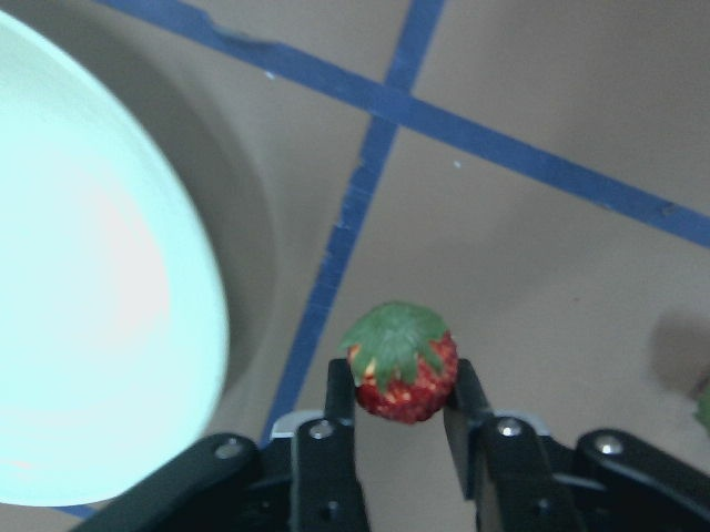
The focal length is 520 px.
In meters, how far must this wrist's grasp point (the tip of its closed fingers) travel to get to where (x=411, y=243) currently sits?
0.055

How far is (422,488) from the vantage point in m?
0.234

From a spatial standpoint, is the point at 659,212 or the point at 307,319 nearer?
the point at 659,212

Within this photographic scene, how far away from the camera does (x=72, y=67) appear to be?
0.153m

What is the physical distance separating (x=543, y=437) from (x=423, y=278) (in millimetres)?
90

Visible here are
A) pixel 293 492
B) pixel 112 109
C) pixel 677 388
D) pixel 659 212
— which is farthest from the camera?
pixel 677 388

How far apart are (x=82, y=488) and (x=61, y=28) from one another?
0.180 m

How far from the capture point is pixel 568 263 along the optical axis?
187 mm

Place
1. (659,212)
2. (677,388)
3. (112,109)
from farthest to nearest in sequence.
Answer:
(677,388) > (659,212) > (112,109)

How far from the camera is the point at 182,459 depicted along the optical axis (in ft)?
0.340

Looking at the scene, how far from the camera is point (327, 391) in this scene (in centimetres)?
13.6

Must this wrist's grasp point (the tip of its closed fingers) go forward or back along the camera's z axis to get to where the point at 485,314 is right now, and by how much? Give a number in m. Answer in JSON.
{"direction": "forward", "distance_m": 0.039}

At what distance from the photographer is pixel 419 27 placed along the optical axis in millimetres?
161

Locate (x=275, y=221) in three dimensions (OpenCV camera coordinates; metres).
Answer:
(-0.032, -0.016, 0.189)

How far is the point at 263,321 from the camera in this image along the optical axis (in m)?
0.207

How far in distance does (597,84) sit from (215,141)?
12.7cm

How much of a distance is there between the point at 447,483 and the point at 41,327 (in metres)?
0.184

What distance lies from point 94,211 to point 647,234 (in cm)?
19.5

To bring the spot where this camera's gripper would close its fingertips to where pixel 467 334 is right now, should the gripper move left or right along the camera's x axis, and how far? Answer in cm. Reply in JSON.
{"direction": "right", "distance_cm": 2.9}

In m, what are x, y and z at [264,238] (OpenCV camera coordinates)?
(-0.037, -0.009, 0.193)

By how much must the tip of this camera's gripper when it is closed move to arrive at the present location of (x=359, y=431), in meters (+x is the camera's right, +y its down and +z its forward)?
(-0.013, 0.034, 0.065)

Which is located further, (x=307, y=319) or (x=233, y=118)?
(x=307, y=319)

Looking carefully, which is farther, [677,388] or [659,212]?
[677,388]

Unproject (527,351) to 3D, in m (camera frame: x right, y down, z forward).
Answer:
(0.064, 0.034, 0.203)

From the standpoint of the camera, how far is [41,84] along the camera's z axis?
16.3cm

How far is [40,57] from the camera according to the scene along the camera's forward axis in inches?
6.06

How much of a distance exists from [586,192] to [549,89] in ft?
0.122
